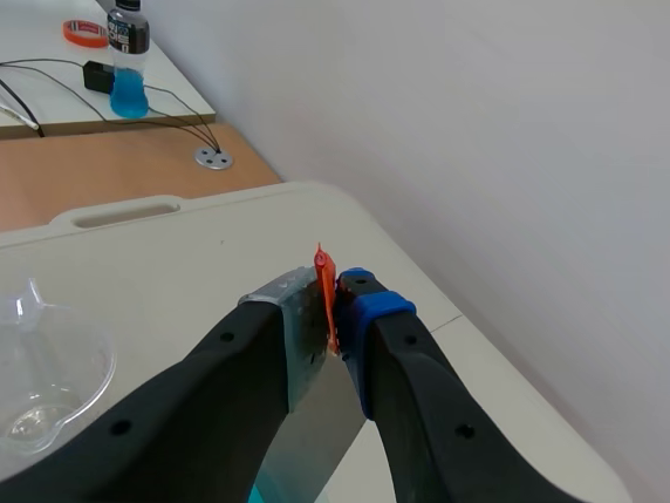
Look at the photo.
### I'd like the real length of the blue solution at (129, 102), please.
About 8.9 centimeters.

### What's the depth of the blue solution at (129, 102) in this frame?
About 89.2 centimeters.

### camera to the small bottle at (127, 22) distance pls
About 78.4 centimeters.

